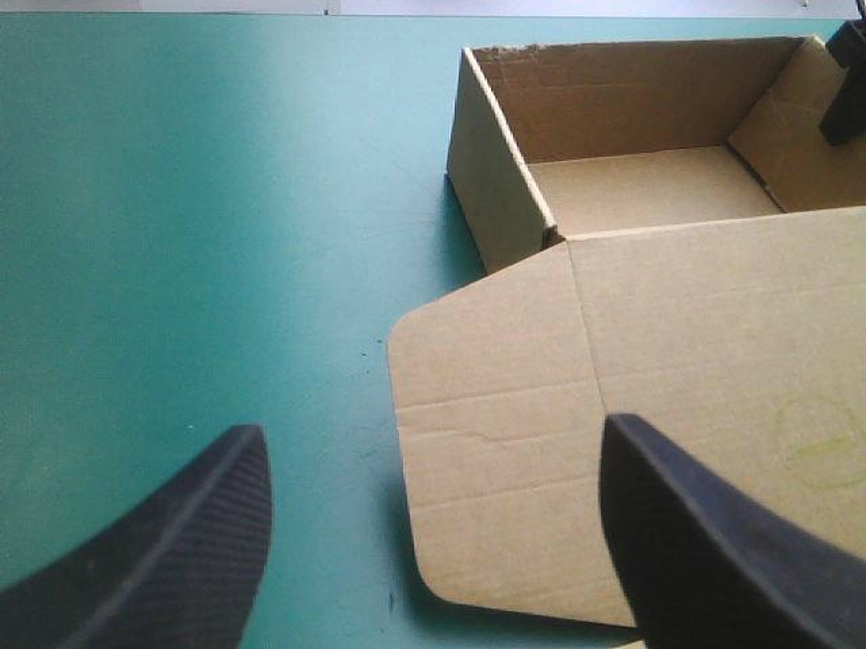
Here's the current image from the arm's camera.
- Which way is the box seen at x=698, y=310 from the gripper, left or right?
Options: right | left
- right
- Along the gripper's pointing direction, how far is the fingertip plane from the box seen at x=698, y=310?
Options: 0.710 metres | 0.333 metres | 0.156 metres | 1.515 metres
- 0.156 metres
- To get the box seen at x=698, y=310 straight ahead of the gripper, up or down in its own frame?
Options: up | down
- down
